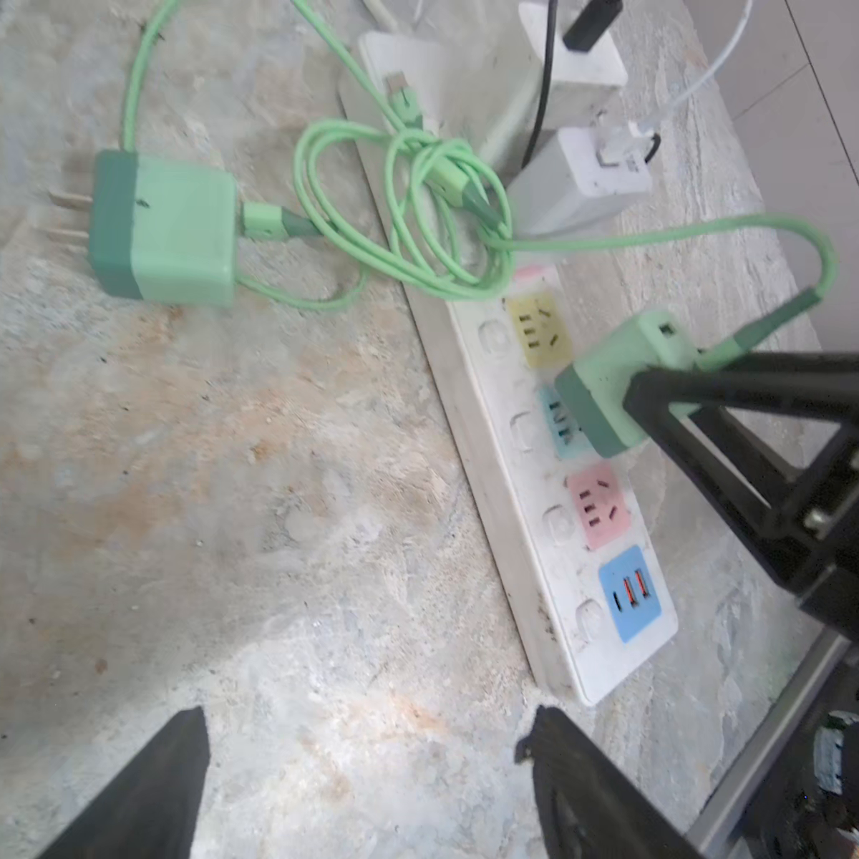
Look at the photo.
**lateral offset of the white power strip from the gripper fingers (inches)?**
right 3.8

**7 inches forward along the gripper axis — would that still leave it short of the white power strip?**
no

